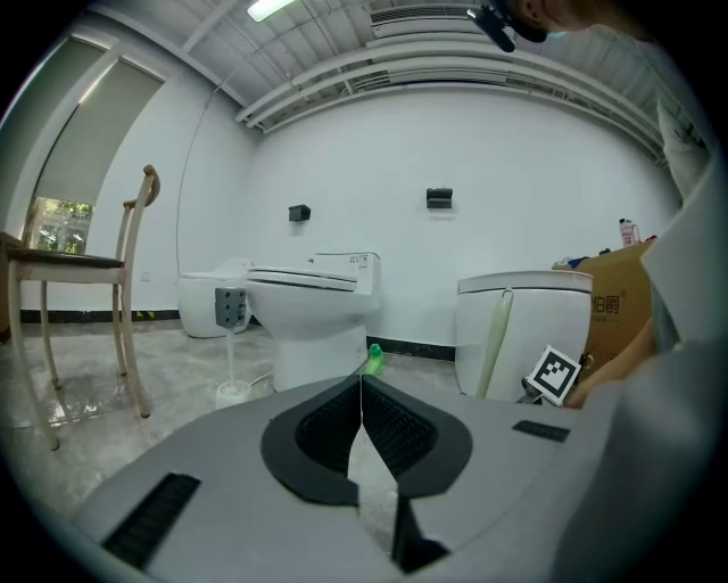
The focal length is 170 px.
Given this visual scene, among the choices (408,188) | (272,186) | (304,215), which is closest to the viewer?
(408,188)

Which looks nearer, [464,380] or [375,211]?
[464,380]

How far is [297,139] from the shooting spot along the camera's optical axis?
1479 mm

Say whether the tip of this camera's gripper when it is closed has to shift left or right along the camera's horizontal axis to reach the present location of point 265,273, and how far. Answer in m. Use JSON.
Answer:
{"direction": "left", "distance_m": 0.268}

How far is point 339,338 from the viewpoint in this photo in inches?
28.90

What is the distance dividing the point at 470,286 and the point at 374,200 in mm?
938

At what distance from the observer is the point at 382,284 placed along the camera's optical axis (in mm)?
1170

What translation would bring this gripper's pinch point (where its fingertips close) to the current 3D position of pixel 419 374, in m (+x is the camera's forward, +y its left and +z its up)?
(0.717, -0.282, -0.369)

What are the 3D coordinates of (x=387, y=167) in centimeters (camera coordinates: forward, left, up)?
(116.0, -18.4, 98.3)

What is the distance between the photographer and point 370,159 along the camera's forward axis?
120.4 centimetres

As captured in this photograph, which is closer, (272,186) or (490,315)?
(490,315)

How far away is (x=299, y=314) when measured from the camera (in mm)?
478

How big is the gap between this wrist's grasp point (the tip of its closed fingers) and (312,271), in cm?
41.1

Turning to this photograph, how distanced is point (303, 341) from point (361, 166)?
139.6 cm

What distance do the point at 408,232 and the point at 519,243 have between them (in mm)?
760

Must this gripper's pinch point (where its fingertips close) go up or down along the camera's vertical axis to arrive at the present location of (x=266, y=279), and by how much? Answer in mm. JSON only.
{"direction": "up", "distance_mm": 90}

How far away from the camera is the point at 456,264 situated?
3.334 ft

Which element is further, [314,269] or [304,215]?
[304,215]

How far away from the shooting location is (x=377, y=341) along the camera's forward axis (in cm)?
117.0

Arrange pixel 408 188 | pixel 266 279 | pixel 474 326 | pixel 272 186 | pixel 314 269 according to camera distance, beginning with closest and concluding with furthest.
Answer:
pixel 266 279 → pixel 474 326 → pixel 314 269 → pixel 408 188 → pixel 272 186

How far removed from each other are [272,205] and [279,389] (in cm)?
170.8

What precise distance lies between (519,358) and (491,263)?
819 millimetres

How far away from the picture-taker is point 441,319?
1.041m

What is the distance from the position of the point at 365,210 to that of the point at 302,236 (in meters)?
0.590

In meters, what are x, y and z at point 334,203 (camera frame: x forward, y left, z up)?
(1.295, 0.235, 0.738)

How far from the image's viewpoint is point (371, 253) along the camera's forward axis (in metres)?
0.892

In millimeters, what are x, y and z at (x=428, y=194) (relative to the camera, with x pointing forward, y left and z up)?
(1006, -427, 660)
